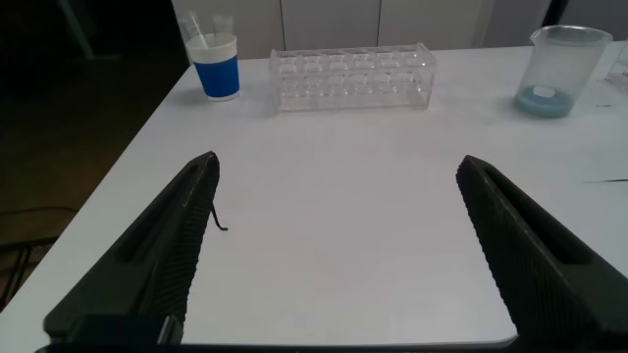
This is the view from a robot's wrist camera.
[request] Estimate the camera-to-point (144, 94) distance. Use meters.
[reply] 2.379
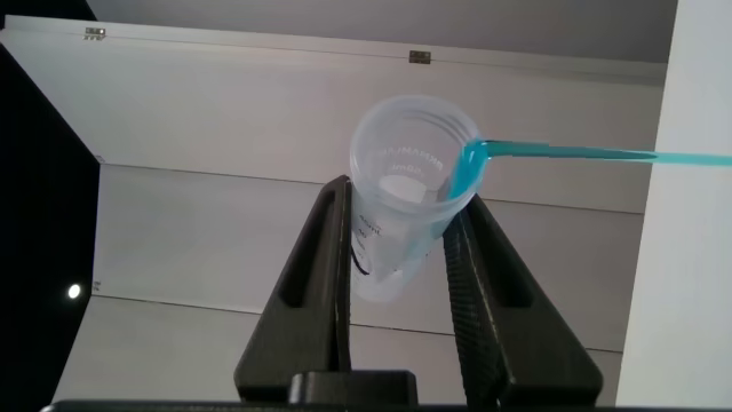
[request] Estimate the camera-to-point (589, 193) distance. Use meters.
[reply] 0.970
